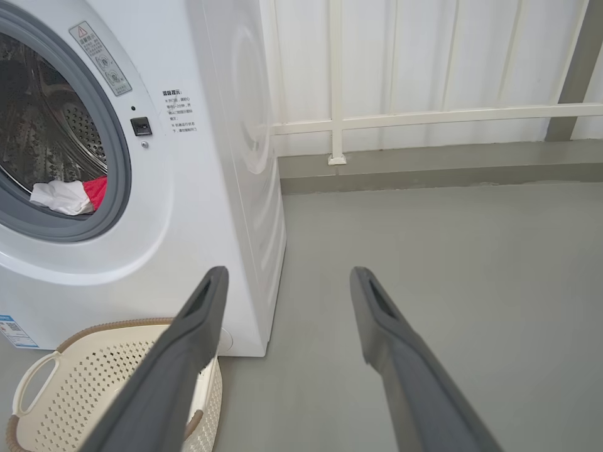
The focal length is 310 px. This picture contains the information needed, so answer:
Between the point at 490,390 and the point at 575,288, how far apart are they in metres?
0.396

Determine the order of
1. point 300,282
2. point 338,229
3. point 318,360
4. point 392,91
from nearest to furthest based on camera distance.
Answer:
point 318,360 → point 300,282 → point 338,229 → point 392,91

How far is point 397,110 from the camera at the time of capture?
1.345m

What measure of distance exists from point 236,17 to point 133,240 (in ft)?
1.281

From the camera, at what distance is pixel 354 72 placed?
1287mm

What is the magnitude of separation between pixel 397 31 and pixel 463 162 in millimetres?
553

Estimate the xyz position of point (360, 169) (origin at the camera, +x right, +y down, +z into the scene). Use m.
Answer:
(0.239, -0.231, 1.307)

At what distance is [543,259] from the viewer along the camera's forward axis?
2.753 ft

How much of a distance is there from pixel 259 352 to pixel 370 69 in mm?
1162

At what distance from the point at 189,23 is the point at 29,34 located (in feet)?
0.649

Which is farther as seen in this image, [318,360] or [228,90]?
[318,360]

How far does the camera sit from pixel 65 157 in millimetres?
760

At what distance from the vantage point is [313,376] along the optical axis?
583mm

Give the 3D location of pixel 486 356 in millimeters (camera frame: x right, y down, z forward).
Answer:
(360, 256, 597)

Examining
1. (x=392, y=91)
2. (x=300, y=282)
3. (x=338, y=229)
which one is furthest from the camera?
(x=392, y=91)

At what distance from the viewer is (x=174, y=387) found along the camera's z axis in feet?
0.202

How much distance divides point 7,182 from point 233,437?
61.2cm

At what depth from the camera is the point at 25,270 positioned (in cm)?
51.5

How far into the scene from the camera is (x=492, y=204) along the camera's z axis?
1120 millimetres

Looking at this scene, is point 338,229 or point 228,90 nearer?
point 228,90

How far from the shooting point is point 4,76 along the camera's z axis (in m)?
0.608

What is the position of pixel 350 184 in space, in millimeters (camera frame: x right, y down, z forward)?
(199, -165, 1290)
